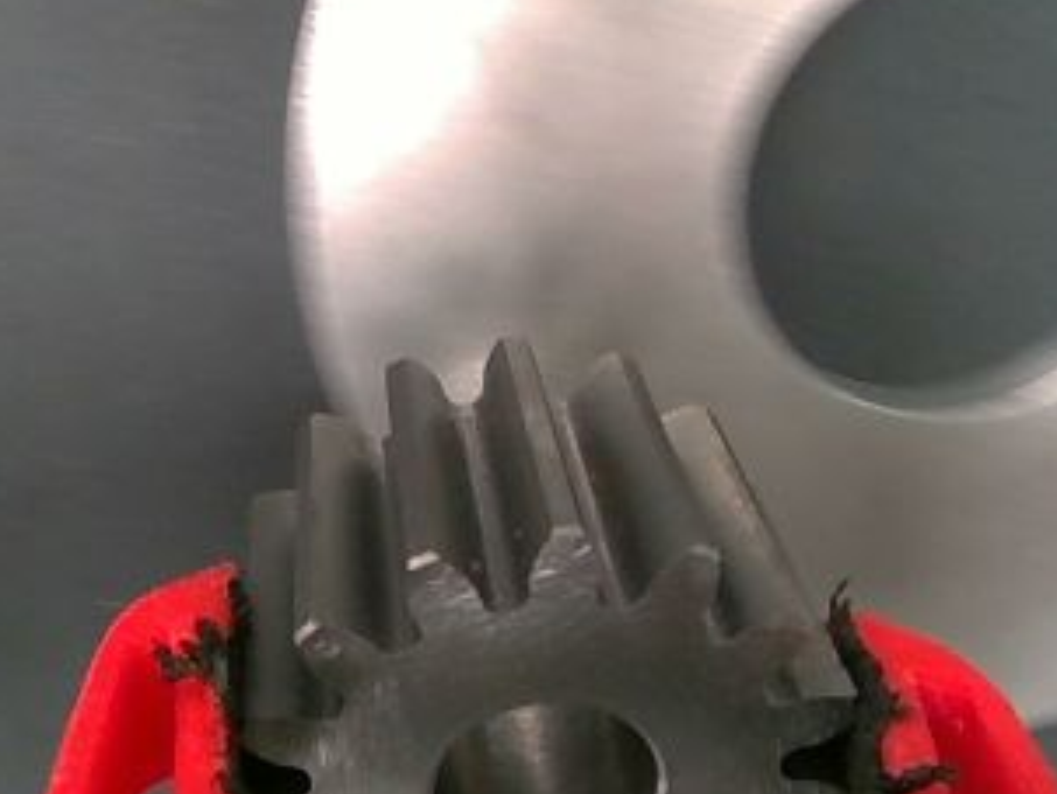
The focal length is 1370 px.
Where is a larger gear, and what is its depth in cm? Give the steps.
Location: (547, 666)
Edge pixels: (246, 718), (815, 617)
Size in pixels = sqrt((815 - 246)**2 + (718 - 617)**2) = 578 px
Physical size ~ 3.5 cm
Depth = focal length * physical size / size in pixels = 1370 * 3.5 / 578 = 8.3 cm
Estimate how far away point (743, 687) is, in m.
0.08
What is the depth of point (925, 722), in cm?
8.2
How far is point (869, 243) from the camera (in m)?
0.15
